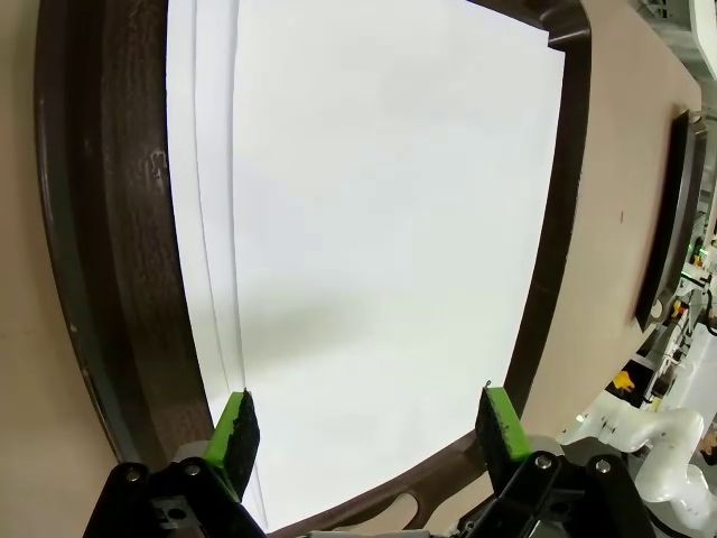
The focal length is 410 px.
* **the spot at pixel column 309, row 117 observed depth:** 0.149 metres.
* **the spot at pixel column 472, row 25 depth estimate:** 0.178 metres.
* **the spot at pixel column 199, row 136 camera depth:** 0.128 metres.
* **estimated 3D distance, the spot at pixel column 345, row 308 to the spot at pixel column 213, row 94:** 0.113 metres.
